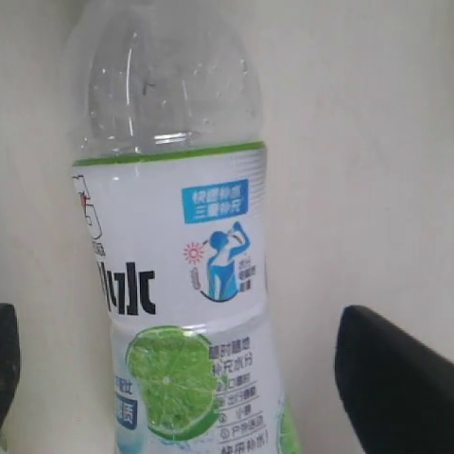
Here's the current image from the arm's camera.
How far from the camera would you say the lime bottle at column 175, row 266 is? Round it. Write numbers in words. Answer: five inches
